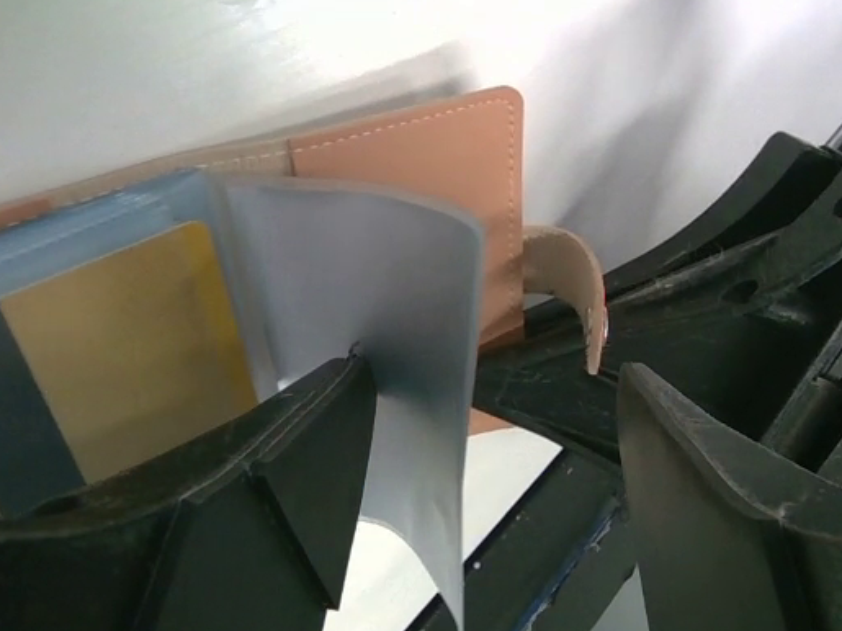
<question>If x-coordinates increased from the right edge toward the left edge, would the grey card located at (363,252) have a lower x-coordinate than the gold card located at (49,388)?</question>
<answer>Yes</answer>
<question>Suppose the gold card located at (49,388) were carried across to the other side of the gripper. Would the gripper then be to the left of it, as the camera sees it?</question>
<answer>Yes</answer>
